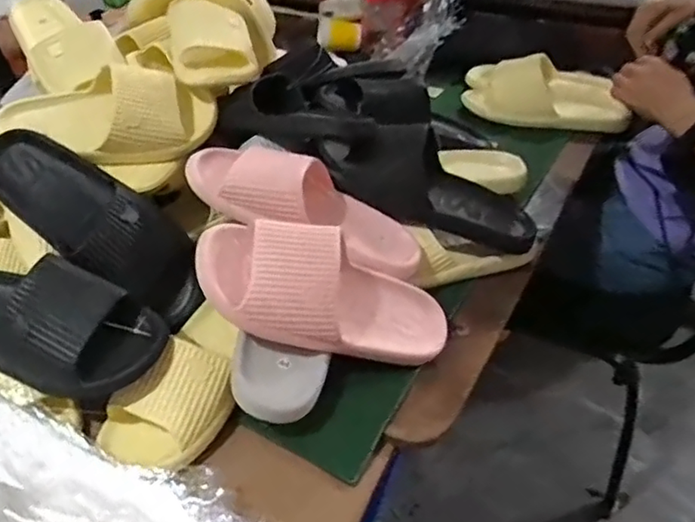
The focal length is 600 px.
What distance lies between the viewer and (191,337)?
2.106ft

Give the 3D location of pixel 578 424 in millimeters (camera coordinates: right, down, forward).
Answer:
(511, 369, 1450)

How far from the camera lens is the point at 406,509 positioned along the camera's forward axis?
4.076ft

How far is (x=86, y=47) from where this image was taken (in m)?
0.715

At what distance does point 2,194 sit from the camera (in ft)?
2.001

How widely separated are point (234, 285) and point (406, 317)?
0.183 metres

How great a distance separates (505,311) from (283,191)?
281mm

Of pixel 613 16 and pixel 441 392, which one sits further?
pixel 613 16

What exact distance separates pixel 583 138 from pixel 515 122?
5.03 inches

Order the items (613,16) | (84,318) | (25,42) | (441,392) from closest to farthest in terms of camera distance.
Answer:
1. (84,318)
2. (441,392)
3. (25,42)
4. (613,16)

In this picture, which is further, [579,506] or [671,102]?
[579,506]

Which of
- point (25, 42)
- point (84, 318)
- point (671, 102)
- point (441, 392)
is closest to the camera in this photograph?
point (84, 318)

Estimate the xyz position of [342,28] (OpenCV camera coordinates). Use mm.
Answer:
(-15, -517, 1349)

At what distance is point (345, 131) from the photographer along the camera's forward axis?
67.8cm

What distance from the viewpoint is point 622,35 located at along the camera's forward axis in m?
1.214

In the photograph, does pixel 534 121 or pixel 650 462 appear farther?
pixel 650 462

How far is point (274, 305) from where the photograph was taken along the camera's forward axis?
1.764 ft

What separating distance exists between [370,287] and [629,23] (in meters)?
0.877

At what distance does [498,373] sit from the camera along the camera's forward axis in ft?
4.853

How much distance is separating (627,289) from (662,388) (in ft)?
1.438

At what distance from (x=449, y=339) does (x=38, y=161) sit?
0.484m

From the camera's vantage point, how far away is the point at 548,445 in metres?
1.410

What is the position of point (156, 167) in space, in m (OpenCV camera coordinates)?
(-0.223, -0.110, 0.679)
